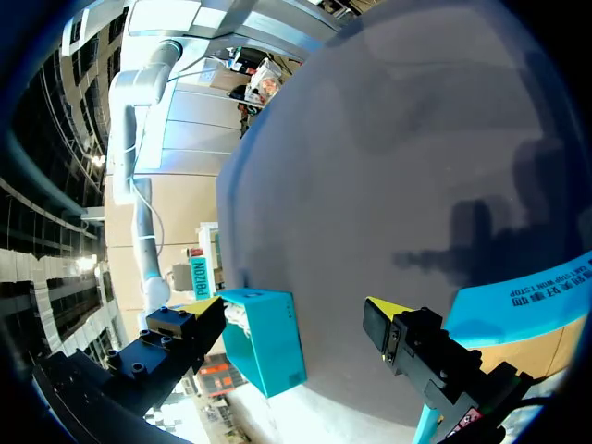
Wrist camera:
what depth is the spot at pixel (310,297) at
Reply in plain English.
Approximately 451 mm.
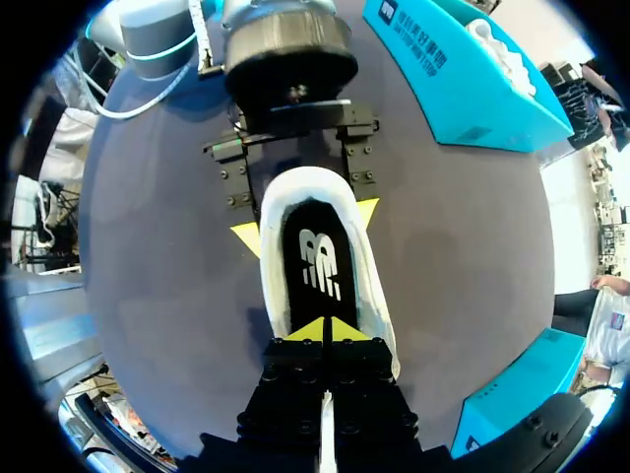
what depth is the spot at pixel (457,95) at
Reply in plain English.
Approximately 157 mm.
